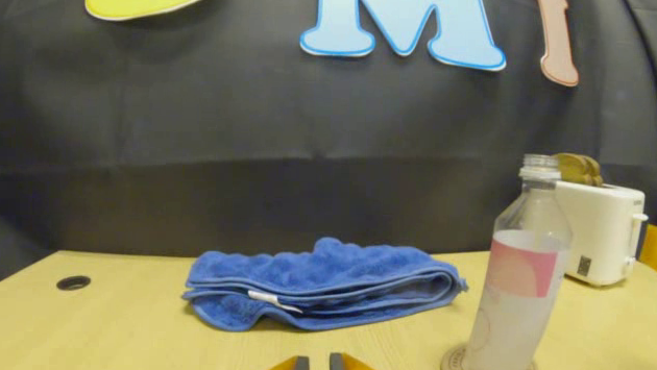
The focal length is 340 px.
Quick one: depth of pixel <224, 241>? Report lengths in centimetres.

53.9 cm

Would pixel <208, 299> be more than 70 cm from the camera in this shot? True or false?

false

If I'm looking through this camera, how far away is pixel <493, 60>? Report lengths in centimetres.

53.5 cm

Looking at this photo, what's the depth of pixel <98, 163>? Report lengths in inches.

18.7 in

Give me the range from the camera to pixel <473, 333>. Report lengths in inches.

9.4 in

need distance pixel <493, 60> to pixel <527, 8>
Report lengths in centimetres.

20.8 cm

